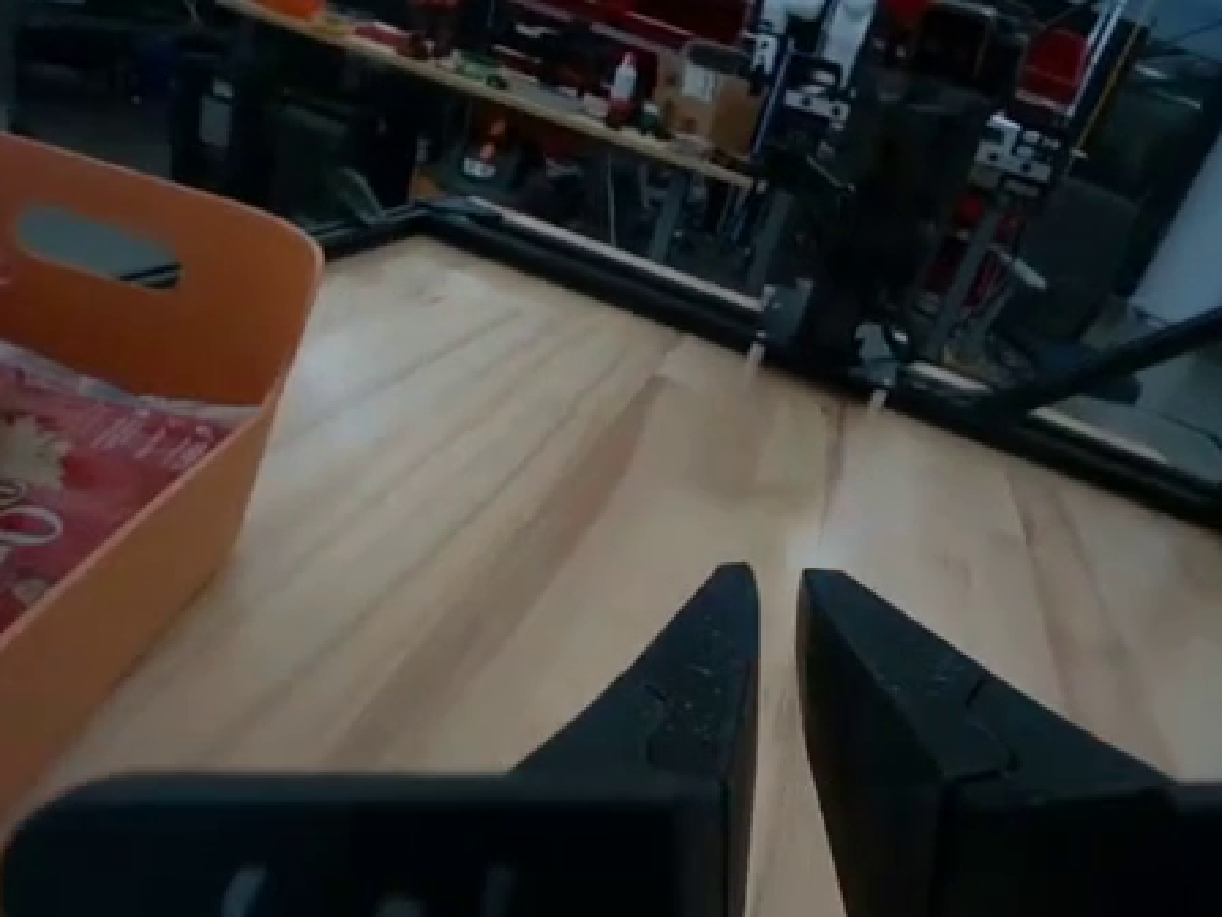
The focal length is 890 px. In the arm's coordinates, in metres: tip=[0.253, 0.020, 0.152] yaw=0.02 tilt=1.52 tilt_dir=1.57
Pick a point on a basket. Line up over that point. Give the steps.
Basket: at (197, 339)
Spot straight below the gripper: below the picture
Error right in the picture ~ -0.180 m
Error up in the picture ~ 0.223 m
Picture right, in the arm's axes = (cos(yaw), sin(yaw)) = (cos(0.02), sin(0.02)) = (1.000, 0.020)
Picture up, in the arm's axes = (-sin(yaw), cos(yaw)) = (-0.020, 1.000)
Move = error right * picture right + error up * picture up = -0.180 * (1.000, 0.020) + 0.223 * (-0.020, 1.000) = (-0.184, 0.219) m
Goal = tip + move = (0.253, 0.020) + (-0.184, 0.219) = (0.069, 0.239) m
Length of the move = sqrt((-0.184)**2 + 0.219**2) = 0.286 m
Already lined up (within 0.02 m)? 0.286 >= 0.02, so no
